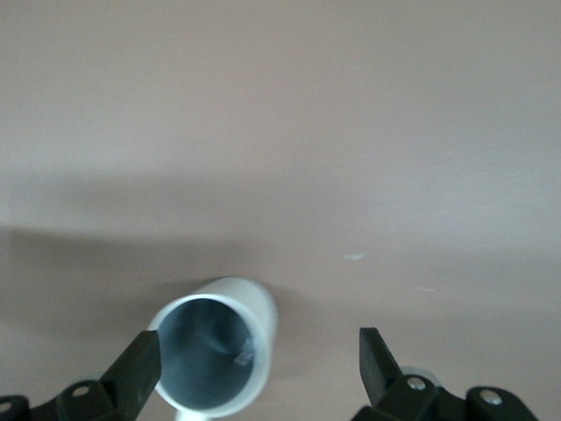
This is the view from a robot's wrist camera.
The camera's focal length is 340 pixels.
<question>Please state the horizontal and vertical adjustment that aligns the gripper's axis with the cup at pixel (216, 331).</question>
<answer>To line the gripper up with the cup at pixel (216, 331) in its own frame, it should move 0.049 meters left and 0.068 meters down.</answer>
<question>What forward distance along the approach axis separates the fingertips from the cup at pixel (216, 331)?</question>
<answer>Along the tool axis, the cup at pixel (216, 331) sits beyond the tool tip by 0.143 meters.</answer>
